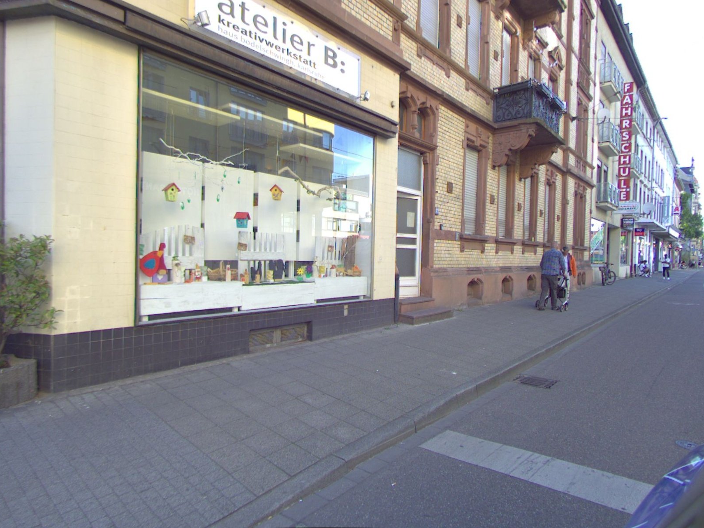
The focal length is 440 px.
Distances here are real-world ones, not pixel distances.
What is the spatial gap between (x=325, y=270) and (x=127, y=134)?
3728 mm

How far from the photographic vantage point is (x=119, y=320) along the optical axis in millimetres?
4186

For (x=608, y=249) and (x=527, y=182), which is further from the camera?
(x=608, y=249)

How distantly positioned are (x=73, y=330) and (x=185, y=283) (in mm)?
1203

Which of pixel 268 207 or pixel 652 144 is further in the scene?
pixel 652 144

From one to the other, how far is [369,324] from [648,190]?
38870 millimetres

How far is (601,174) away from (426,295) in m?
18.9

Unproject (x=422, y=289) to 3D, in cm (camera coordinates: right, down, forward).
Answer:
(150, 53, 948)

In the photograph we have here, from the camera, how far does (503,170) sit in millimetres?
12934

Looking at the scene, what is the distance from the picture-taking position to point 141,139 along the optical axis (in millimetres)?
4234

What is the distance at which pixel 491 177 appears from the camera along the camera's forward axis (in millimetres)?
11733

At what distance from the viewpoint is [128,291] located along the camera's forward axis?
14.0 feet

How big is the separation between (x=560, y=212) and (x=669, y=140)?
4163 centimetres

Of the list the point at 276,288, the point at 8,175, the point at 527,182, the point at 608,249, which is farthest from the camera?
the point at 608,249

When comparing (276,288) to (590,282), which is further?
(590,282)

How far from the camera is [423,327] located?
7.74 m

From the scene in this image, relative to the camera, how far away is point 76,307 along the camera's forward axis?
3890 mm

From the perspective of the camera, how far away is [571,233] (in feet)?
58.8

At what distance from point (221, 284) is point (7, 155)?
2.39m

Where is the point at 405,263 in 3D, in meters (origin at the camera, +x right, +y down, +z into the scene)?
(1.11, -0.01, 9.30)

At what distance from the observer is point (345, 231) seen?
7791 millimetres

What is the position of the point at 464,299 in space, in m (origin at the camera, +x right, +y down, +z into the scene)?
(2.65, 0.80, 10.48)

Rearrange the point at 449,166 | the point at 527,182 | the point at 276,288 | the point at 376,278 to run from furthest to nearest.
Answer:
the point at 527,182 → the point at 449,166 → the point at 376,278 → the point at 276,288
